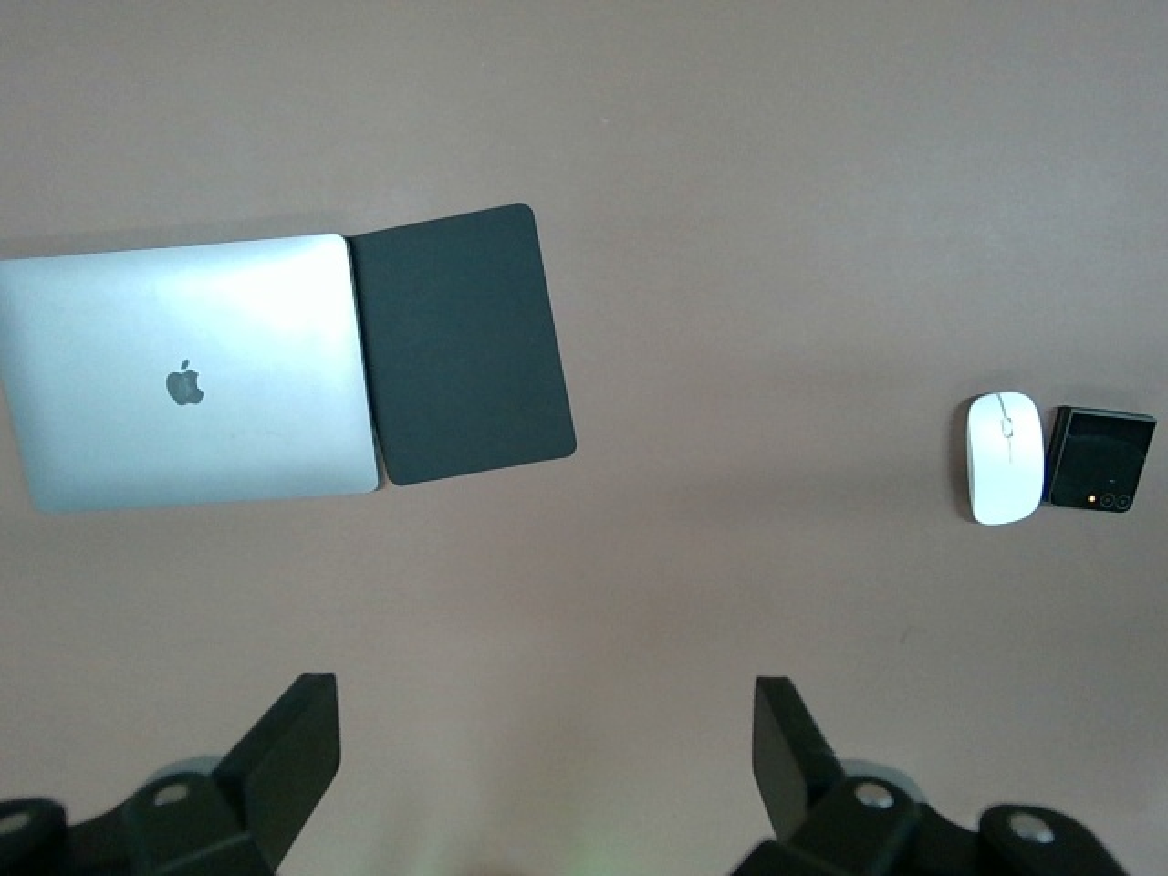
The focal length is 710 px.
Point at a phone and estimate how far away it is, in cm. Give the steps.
Position in the image: (1101, 458)
Edges: (1093, 509), (1105, 411)
Apparent size = √((1105 − 1093)² + (509 − 411)²) = 99 px
Real size ≈ 8.3 cm
Depth = focal length × real size ÷ apparent size = 710 × 8.3 ÷ 99 = 59.5 cm
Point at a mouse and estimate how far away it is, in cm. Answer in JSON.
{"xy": [1004, 457], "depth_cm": 57.2}
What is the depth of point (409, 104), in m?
0.543
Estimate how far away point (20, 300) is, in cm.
56.4
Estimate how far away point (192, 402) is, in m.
0.581
